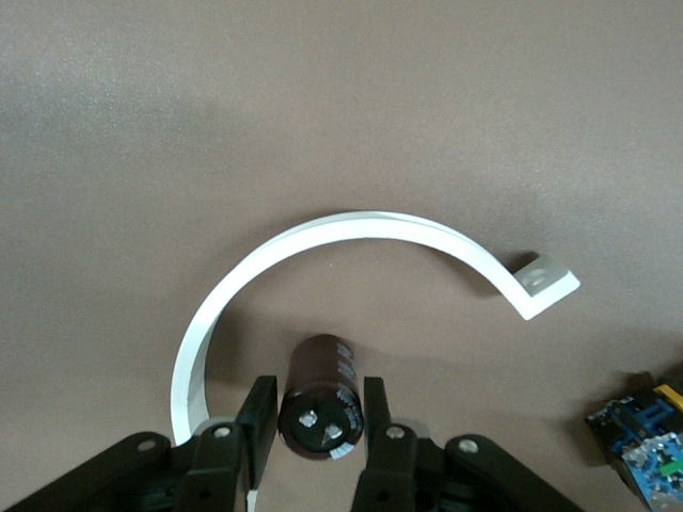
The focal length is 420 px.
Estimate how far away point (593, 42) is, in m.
0.161
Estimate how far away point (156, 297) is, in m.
0.176
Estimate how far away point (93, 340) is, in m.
0.180
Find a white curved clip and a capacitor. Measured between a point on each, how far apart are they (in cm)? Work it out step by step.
White curved clip: at (544, 282), depth ≈ 16.0 cm
Capacitor: at (321, 416), depth ≈ 14.0 cm
Difference in the image plane ≈ 9.6 cm
Depth difference = 16.0 - 14.0 = 2.0 cm
Straight-line distance = sqrt(difference in the image plane^2 + depth difference^2) = sqrt(9.6^2 + 2.0^2) = 9.8 cm
